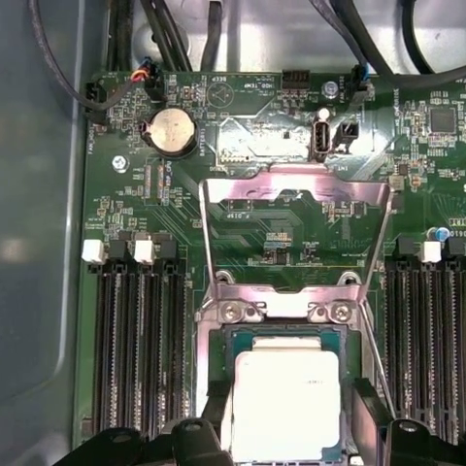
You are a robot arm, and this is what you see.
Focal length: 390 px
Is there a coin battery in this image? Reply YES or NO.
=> YES.
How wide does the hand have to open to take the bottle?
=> No bottle in this image.
